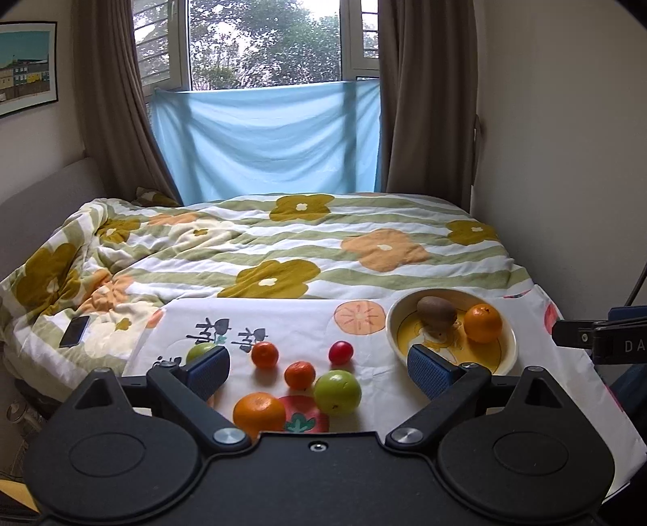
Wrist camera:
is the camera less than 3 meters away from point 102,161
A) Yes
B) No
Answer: A
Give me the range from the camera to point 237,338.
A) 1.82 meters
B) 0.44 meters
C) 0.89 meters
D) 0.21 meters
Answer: B
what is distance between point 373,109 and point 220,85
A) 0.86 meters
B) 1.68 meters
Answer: A
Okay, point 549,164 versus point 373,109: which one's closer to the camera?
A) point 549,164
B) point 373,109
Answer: A
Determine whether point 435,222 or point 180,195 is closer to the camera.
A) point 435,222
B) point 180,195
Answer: A
